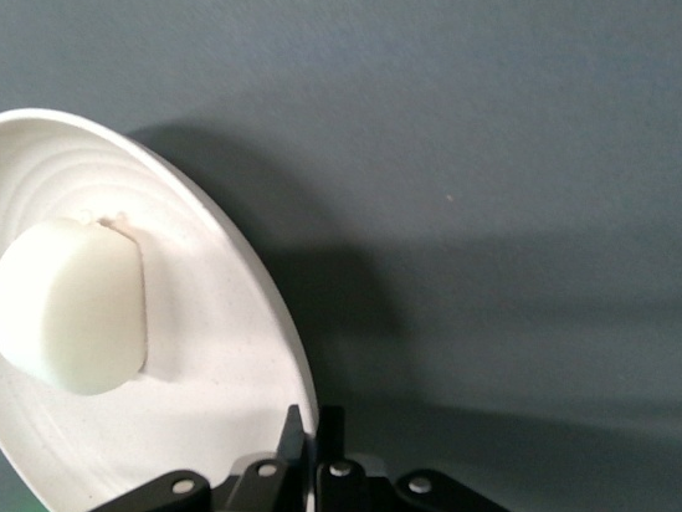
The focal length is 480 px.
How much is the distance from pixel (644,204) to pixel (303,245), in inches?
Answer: 3.9in
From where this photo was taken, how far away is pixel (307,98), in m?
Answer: 0.147m
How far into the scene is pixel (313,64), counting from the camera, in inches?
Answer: 5.6in
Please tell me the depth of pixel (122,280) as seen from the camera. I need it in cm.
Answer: 17.5cm
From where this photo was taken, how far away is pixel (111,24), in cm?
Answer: 17.2cm
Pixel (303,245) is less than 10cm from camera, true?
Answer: no
